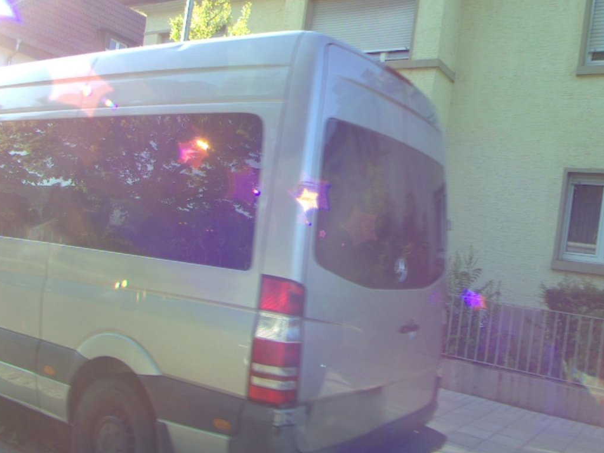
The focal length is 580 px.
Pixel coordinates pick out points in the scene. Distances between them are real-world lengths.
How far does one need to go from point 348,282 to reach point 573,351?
517 cm

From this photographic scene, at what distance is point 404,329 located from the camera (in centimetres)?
339

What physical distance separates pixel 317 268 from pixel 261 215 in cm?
36

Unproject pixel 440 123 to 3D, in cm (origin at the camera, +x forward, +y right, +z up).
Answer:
(393, 95, 67)

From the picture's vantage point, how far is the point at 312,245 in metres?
2.72

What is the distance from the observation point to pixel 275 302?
2.71 meters

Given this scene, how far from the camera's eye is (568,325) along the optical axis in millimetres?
6674

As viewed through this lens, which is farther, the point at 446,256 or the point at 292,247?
the point at 446,256

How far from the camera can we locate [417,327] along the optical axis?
11.6 feet

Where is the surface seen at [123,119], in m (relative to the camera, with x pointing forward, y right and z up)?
(3.56, -1.03, 0.59)

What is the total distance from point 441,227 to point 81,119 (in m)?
2.39

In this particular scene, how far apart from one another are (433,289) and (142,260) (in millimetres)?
1806

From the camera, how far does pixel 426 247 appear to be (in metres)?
3.61

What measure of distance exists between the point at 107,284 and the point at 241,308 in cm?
102

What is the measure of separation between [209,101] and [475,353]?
200 inches

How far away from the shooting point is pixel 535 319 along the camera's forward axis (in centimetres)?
902

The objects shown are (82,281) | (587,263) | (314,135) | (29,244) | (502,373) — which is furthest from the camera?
(587,263)

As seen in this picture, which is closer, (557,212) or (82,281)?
(82,281)

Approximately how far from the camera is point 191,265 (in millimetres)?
2945

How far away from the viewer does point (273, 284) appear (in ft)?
8.85

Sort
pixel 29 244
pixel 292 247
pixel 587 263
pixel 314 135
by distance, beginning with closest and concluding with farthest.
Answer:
1. pixel 292 247
2. pixel 314 135
3. pixel 29 244
4. pixel 587 263

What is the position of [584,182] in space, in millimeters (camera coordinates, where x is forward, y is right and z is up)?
(8966, 4534, 687)
